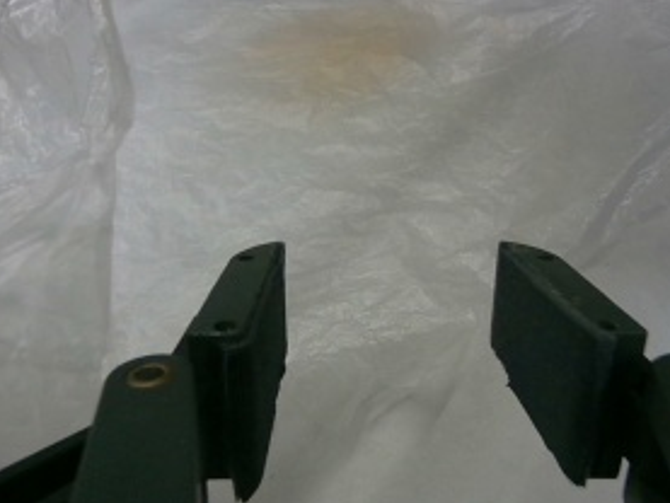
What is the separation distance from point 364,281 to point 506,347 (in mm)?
108

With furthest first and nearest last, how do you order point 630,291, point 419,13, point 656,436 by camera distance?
point 419,13 > point 630,291 > point 656,436

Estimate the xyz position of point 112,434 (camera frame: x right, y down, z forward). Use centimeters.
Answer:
(-2.5, 2.1, 6.0)

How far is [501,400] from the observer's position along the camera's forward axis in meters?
0.171

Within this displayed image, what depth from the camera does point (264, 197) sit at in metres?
0.230

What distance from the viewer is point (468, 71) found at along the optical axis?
260mm

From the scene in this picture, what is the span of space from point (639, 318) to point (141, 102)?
0.817 feet

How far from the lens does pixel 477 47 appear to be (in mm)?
267

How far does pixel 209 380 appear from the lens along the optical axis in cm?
7.4

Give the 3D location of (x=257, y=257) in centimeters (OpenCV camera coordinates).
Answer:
(-1.5, 0.1, 10.4)

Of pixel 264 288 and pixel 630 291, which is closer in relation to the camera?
pixel 264 288

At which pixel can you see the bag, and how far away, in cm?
(380,139), 24.5 cm

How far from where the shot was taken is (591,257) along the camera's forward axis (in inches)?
7.92

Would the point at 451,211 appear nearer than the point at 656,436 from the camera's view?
No

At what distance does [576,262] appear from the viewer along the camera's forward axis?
20.1 centimetres

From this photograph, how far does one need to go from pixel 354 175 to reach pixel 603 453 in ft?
0.579

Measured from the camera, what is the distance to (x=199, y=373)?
0.243 ft
